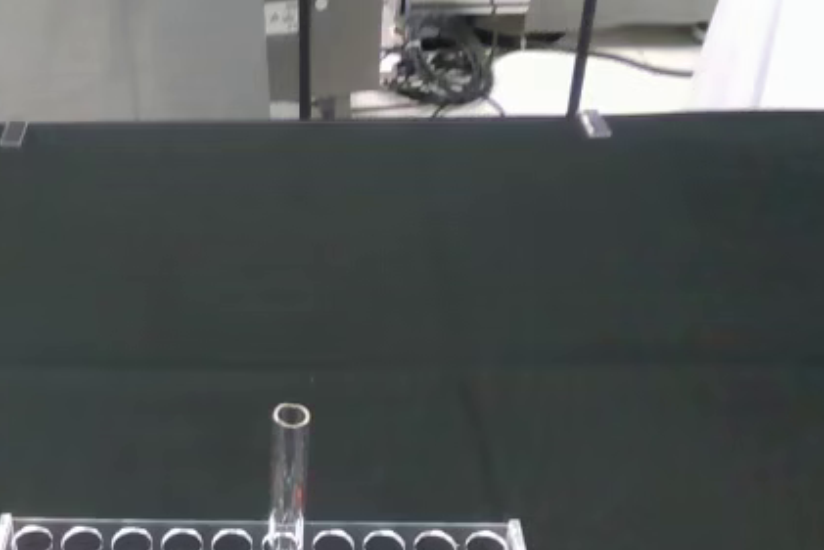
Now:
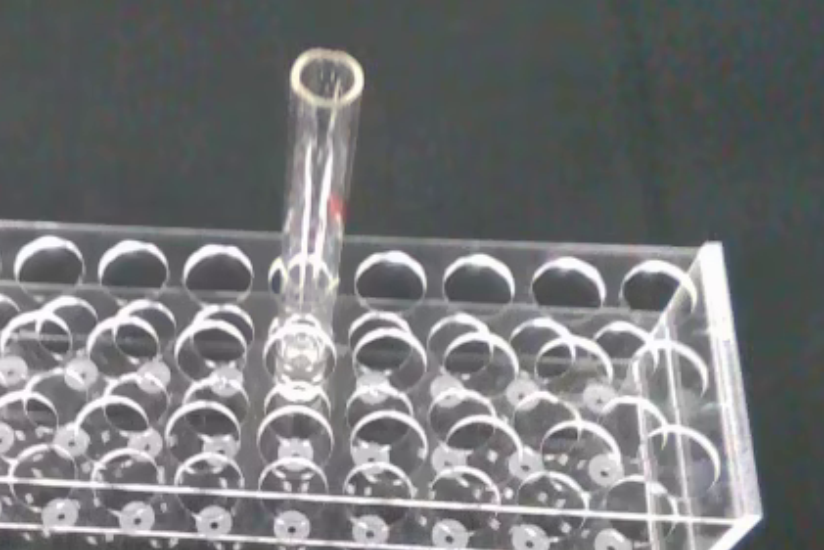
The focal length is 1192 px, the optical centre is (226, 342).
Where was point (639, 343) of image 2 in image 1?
out of view
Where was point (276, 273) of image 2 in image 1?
[266, 542]
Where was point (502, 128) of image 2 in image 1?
[399, 477]
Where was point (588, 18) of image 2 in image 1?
[448, 413]
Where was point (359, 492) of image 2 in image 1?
out of view
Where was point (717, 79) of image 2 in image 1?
[531, 446]
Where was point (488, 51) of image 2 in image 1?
[388, 433]
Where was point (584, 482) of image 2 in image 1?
out of view
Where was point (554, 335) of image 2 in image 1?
out of view
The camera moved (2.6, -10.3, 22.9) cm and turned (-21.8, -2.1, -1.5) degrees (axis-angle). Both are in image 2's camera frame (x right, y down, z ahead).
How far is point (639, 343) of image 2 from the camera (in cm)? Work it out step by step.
In image 1: out of view, so can't triangulate
Estimated depth ≈ 35.1 cm
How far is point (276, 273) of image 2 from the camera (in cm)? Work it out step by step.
In image 1: (266, 542)
Lens distortion: small
With the camera's turn undone = (266, 542) rotated by (21.8, 2.1, 1.5) degrees = (312, 84)
Parallax in y = 84 - 273 = -189 px
Pixels from centre = 84 - 342 = -258 px
Depth = (focal length * move down - pixels from centre * move ahead) / parallax = (1192 * (-10.3) - (-258) * 22.9) / (-189) = (-12277.6 - (-5908.2)) / (-189) = -6369.4 / (-189) = 33.7 cm
